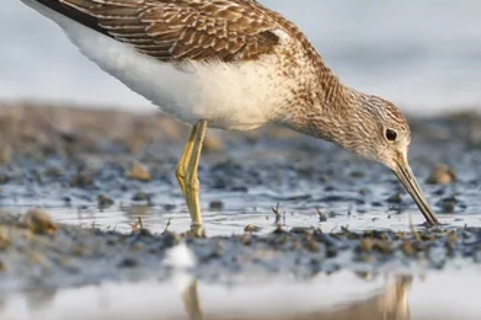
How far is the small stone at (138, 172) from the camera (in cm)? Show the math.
Opposite edges: (126, 173), (151, 173)
Real size ~ 18.9 cm
Size in the image = 151 - 126 = 25 px
Focal length ~ 1490 px
Distance from the camera = focal length * real size / size in the image = 1490 * 18.9 / 25 = 1126.4 cm
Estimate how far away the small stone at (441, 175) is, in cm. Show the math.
Opposite edges: (426, 179), (456, 179)
Real size ~ 22.0 cm
Size in the image = 456 - 426 = 30 px
Distance from the camera = focal length * real size / size in the image = 1490 * 22.0 / 30 = 1092.7 cm
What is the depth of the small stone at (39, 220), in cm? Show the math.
Opposite edges: (25, 221), (53, 222)
Real size ~ 15.1 cm
Size in the image = sqrt((53 - 25)**2 + (222 - 221)**2) = 28 px
Distance from the camera = focal length * real size / size in the image = 1490 * 15.1 / 28 = 803.5 cm
